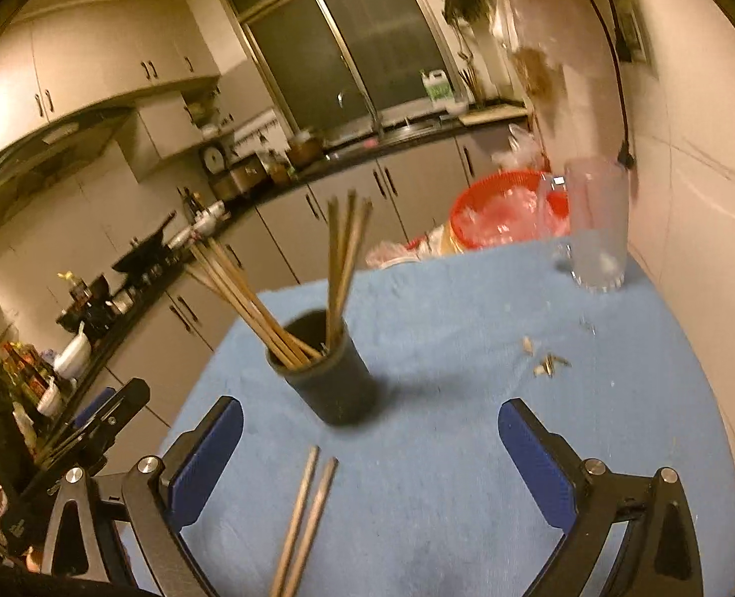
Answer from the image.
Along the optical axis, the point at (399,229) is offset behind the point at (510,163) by 1.8 ft.
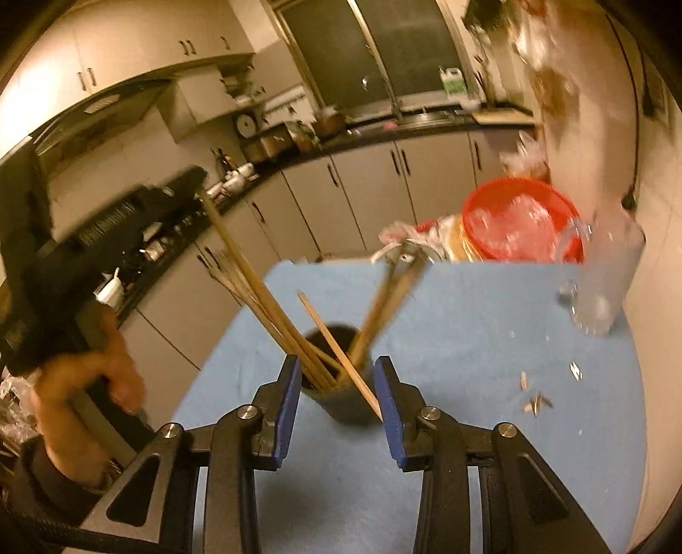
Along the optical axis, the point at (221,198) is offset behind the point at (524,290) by 3.1 ft.
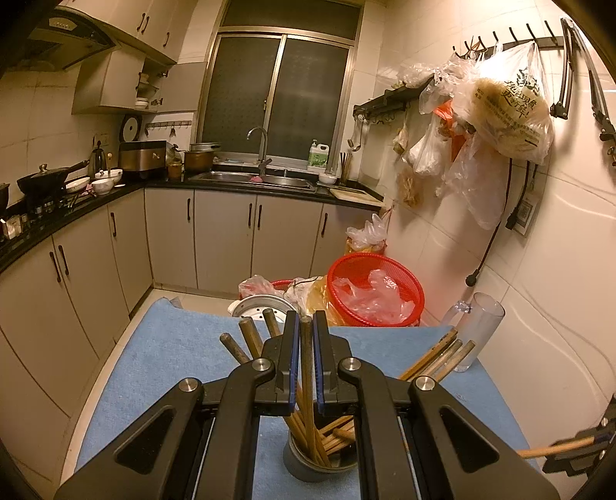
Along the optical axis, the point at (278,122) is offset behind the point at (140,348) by 4.4 ft.
